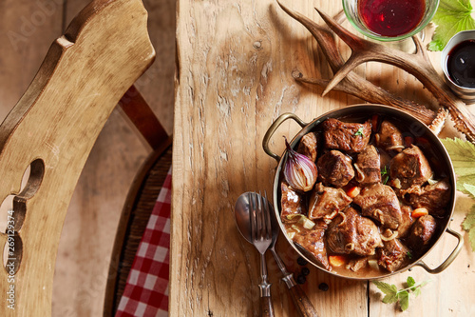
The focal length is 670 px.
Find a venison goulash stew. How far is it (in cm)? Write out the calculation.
Location: (366, 196)
Edge pixels: (297, 244), (432, 150)
Apparent size = sqrt((432 - 297)**2 + (244 - 150)**2) = 165 px
True size ~ 18.5 cm
Distance from the camera = focal length * true size / apparent size = 670 * 18.5 / 165 = 75.1 cm
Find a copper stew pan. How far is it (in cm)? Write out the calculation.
Location: (369, 113)
Edge pixels: (277, 119), (462, 237)
Apparent size = sqrt((462 - 277)**2 + (237 - 119)**2) = 219 px
True size ~ 24.7 cm
Distance from the camera = focal length * true size / apparent size = 670 * 24.7 / 219 = 75.6 cm
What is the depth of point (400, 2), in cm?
80.5
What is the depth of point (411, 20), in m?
0.801
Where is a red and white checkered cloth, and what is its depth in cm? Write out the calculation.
Location: (150, 265)
Edge pixels: (141, 316), (169, 171)
Apparent size = sqrt((169 - 141)**2 + (316 - 171)**2) = 148 px
True size ~ 19.9 cm
Distance from the camera = focal length * true size / apparent size = 670 * 19.9 / 148 = 90.1 cm
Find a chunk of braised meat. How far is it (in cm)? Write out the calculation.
Location: (352, 234)
Edge pixels: (329, 227), (381, 242)
Apparent size = sqrt((381 - 329)**2 + (242 - 227)**2) = 54 px
True size ~ 6.0 cm
Distance from the camera = focal length * true size / apparent size = 670 * 6.0 / 54 = 74.4 cm
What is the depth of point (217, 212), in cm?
81.5
